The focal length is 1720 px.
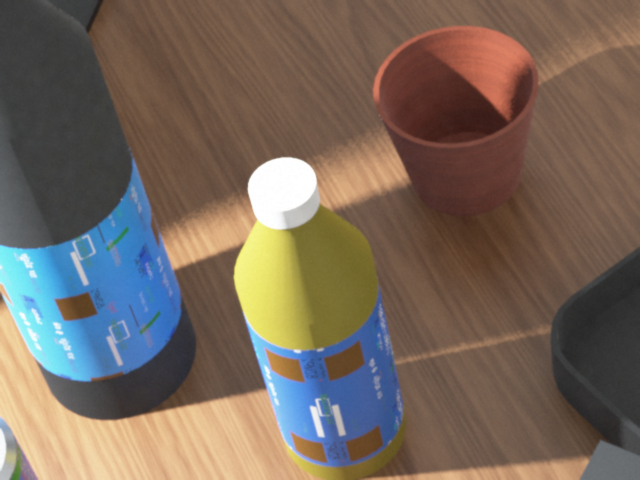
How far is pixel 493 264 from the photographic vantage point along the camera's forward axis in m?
0.969

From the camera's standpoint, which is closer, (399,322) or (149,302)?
(149,302)

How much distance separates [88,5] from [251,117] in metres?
0.153

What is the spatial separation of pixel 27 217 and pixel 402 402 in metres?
0.226

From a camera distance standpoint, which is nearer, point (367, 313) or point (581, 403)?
point (367, 313)

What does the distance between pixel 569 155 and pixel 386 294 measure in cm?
14.2

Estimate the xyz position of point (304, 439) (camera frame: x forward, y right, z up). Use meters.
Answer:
(0.872, -0.008, -0.101)

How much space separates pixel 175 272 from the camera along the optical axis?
3.279 feet

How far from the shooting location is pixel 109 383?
0.914m

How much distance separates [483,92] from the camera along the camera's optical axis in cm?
100.4

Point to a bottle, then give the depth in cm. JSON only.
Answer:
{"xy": [319, 328], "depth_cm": 79.0}

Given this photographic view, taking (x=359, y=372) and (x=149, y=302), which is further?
(x=149, y=302)

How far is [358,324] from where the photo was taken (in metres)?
0.803

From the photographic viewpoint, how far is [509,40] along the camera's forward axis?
0.968 m

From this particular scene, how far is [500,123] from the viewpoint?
101.1cm

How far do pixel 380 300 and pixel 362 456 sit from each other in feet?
0.332

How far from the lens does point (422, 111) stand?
1008mm

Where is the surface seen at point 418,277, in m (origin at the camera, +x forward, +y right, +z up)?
(0.971, 0.056, -0.021)
